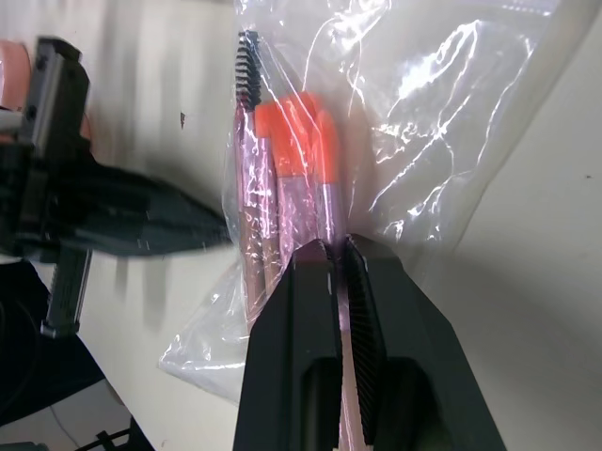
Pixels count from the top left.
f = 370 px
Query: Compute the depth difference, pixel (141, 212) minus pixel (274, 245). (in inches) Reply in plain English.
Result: In this image, pixel (141, 212) is behind pixel (274, 245) by roughly 1.0 inches.
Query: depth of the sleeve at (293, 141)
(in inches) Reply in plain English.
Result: The depth at the sleeve at (293, 141) is 4.1 inches.
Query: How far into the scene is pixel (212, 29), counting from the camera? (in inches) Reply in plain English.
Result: Pixel (212, 29) is at a depth of 5.5 inches.
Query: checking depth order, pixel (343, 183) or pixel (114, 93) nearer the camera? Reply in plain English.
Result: Between pixel (343, 183) and pixel (114, 93), the one closer to the camera is pixel (343, 183).
